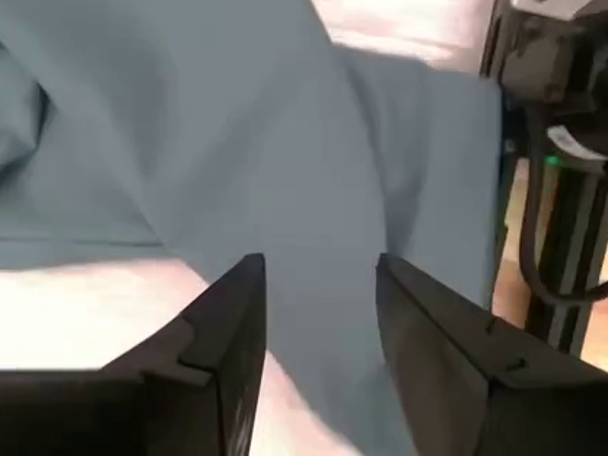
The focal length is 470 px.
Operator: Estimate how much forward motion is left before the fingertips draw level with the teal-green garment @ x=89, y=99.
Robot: 13.2 centimeters
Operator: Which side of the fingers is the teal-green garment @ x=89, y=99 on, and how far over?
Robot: left: 9.9 centimeters
